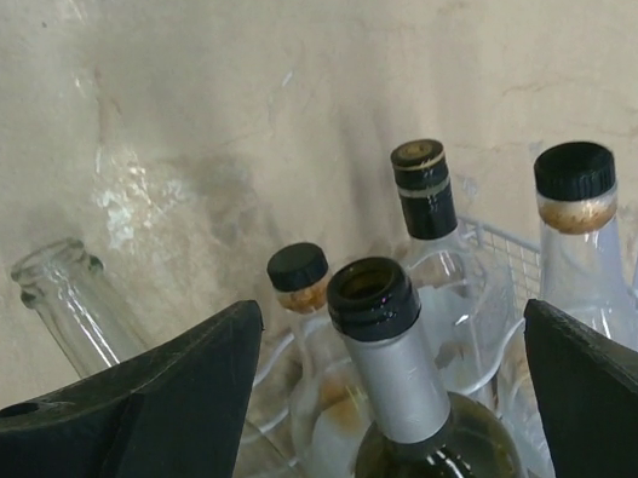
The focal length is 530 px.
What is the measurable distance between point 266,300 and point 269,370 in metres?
0.04

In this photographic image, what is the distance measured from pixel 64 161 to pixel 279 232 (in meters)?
0.11

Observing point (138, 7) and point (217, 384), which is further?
point (138, 7)

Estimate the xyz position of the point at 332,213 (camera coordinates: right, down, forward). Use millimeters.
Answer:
(9, -15, 323)

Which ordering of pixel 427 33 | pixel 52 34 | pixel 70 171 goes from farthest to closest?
pixel 427 33 > pixel 70 171 > pixel 52 34

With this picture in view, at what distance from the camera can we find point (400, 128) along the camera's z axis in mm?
325

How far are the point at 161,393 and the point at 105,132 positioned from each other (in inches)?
7.55

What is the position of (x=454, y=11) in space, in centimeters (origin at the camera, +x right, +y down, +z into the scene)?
(8.3, -13.9, 31.3)

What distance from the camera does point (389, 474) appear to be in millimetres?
207

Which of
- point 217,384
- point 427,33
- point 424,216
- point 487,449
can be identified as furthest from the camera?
point 427,33

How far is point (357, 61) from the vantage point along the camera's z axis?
0.29 meters

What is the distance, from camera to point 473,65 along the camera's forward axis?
0.33 m

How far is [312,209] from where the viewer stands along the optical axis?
0.32 m

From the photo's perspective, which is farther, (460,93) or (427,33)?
(460,93)

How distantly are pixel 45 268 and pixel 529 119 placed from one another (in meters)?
0.32

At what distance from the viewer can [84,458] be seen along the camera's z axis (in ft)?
0.22

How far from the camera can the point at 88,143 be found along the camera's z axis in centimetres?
25.0

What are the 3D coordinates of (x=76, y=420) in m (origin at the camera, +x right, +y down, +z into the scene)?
(-0.029, 0.022, 0.068)

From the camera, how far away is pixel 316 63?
285mm

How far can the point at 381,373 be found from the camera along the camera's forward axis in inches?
6.85

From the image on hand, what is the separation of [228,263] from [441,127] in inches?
6.31

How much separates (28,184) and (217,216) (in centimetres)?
8.4
